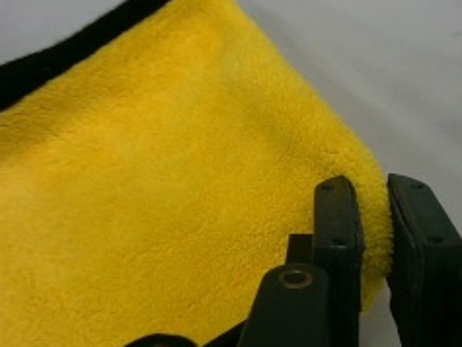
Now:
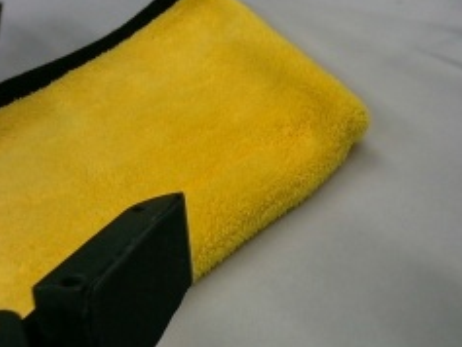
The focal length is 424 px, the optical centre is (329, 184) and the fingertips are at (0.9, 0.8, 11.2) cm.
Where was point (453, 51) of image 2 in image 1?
out of view
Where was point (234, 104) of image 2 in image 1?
[226, 186]
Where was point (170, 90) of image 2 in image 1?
[148, 157]
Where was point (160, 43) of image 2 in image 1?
[138, 73]
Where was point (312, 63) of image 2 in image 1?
[337, 123]
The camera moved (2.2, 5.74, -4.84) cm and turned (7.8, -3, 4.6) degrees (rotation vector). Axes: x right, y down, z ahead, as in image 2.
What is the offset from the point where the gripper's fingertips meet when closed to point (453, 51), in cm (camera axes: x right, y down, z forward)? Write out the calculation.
In image 1: out of view, so can't triangulate
Depth ≈ 20.8 cm
Right of the camera = (x - centre x) * depth / focal length = (453 - 329) * 20.8 / 424 = 6.1 cm
Down from the camera = (y - centre y) * depth / focal length = (51 - 184) * 20.8 / 424 = -6.5 cm
From the fingertips = (right, down, depth) - fingertips = (6.1, -6.5, 20.8) - (0.9, 0.8, 11.2) = (5.2, -7.3, 9.6) cm
Would the fingertips close on that exact spot? no
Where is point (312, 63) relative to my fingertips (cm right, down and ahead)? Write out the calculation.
In image 1: (337, 123)
Lens distortion: small
Corrected for the turn = (337, 123) rotated by (-7.8, 3, -4.6) degrees = (356, 180)
Disparity in y = 180 - 63 = 117 px
Pixels from centre = 180 - 184 = -4 px
Depth = (focal length * move down - pixels from centre * move ahead) / disparity = (424 * 5.74 - (-4) * (-4.84)) / 117 = (2433.76 - 19.36) / 117 = 2414.4 / 117 = 20.6 cm
Right of the camera = (x - centre x) * depth / focal length = (312 - 329) * 20.6 / 424 = -0.8 cm
Down from the camera = (y - centre y) * depth / focal length = (63 - 184) * 20.6 / 424 = -5.9 cm
From the fingertips = (right, down, depth) - fingertips = (-0.8, -5.9, 20.6) - (0.9, 0.8, 11.2) = (-1.7, -6.7, 9.4) cm
Would the fingertips close on that exact spot? no
